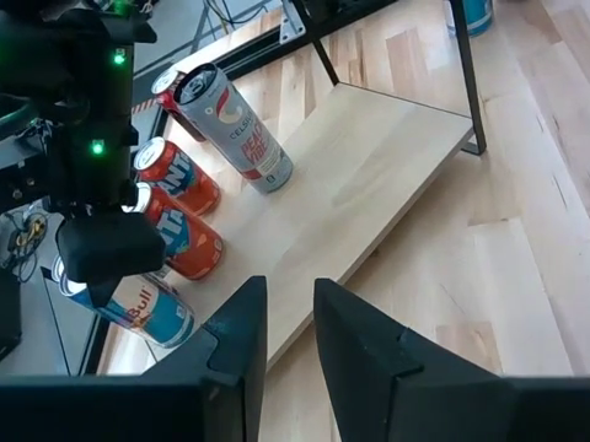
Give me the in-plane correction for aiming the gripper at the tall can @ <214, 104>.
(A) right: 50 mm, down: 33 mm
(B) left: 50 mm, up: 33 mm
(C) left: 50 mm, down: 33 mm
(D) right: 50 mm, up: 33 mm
(B)

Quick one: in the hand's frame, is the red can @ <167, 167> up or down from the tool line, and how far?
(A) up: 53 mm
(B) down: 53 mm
(B)

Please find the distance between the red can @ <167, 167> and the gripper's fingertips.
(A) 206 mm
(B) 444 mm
(B)

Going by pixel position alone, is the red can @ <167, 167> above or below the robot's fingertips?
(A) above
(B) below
(A)

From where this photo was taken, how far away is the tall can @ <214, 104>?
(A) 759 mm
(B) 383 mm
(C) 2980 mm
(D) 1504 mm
(B)

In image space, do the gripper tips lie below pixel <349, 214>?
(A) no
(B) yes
(B)

